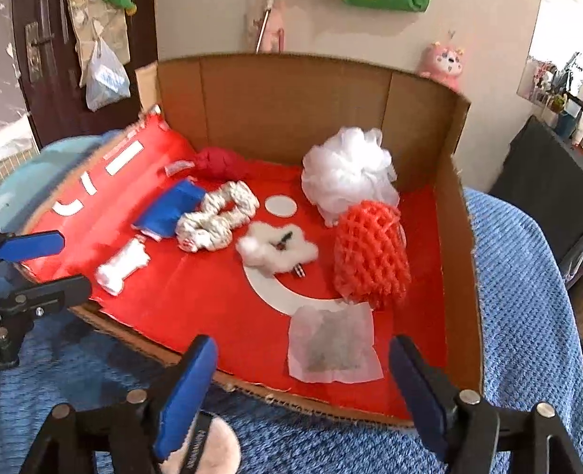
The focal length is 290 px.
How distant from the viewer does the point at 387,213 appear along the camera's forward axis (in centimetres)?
19.7

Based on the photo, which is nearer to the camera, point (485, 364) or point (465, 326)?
point (465, 326)

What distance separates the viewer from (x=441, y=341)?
16.2 centimetres

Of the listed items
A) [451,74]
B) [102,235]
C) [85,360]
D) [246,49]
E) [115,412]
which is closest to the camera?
[115,412]

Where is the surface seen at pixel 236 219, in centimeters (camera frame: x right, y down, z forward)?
(-4.8, -1.5, 25.1)

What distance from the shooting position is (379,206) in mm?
200

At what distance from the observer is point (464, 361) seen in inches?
4.87

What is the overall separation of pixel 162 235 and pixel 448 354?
0.810 feet

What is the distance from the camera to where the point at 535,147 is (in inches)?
30.16

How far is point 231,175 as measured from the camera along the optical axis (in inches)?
11.91

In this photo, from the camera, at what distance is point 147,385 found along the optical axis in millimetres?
161

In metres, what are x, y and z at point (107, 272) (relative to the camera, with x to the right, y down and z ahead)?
(-0.150, 0.026, 0.200)

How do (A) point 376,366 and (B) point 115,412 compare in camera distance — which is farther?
(A) point 376,366

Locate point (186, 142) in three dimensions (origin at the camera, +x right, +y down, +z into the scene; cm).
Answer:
(-14.0, -12.8, 35.7)

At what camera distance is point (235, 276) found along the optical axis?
225 millimetres

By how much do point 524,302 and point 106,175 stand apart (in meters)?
0.460

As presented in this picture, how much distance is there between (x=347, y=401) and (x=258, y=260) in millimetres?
120

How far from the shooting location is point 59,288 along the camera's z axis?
11.7 cm

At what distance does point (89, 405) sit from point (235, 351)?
122mm

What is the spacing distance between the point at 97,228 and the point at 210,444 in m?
0.228

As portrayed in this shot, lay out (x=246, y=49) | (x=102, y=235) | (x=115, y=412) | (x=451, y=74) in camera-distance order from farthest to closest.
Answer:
1. (x=246, y=49)
2. (x=451, y=74)
3. (x=102, y=235)
4. (x=115, y=412)

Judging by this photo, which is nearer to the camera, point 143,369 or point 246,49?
point 143,369

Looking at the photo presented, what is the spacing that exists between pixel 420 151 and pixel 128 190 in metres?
0.317
